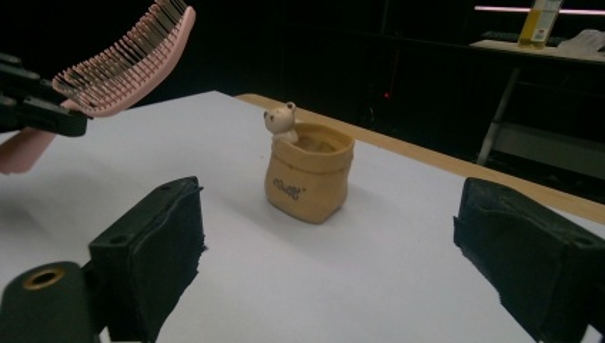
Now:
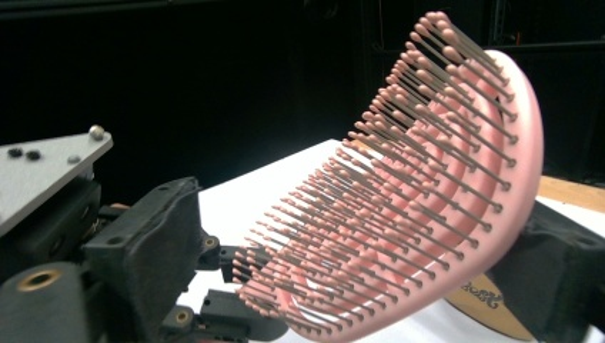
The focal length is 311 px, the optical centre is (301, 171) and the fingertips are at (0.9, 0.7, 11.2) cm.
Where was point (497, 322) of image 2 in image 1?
[298, 211]
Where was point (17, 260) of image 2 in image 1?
out of view
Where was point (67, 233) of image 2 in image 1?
out of view
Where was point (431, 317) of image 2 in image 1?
[256, 214]
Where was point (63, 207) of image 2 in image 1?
out of view
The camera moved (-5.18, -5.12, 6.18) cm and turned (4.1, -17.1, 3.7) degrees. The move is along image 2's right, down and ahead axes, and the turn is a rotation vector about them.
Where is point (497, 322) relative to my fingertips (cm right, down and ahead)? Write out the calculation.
Match in image 1: (298, 211)
Lens distortion: small
Without the rotation = (298, 211) rotated by (-4.1, 17.1, -3.7) degrees = (398, 233)
Shift in x = 398 - 497 = -99 px
Pixels from centre = 398 - 301 = 97 px
Depth = (focal length * move right - pixels from centre * move ahead) / shift = (311 * (-5.18) - 97 * 6.18) / (-99) = (-1610.98 - 599.46) / (-99) = -2210.44 / (-99) = 22.3 cm
Right of the camera ≈ 14.2 cm
Down from the camera ≈ 10.9 cm
Offset = (right, down, depth) - fingertips = (14.2, 10.9, 22.3) - (0.9, 0.7, 11.2) = (13.3, 10.2, 11.1) cm
Between the fingers? no
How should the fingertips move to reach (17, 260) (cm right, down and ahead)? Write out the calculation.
Match in image 1: out of view, so can't triangulate
Depth by eye ≈ 12.1 cm
Right of the camera = (x - centre x) * depth / focal length = (17 - 301) * 12.1 / 311 = -11.0 cm
Down from the camera = (y - centre y) * depth / focal length = (260 - 171) * 12.1 / 311 = 3.5 cm
Offset = (right, down, depth) - fingertips = (-11.0, 3.5, 12.1) - (0.9, 0.7, 11.2) = (-11.9, 2.8, 0.9) cm
Between the fingers? no
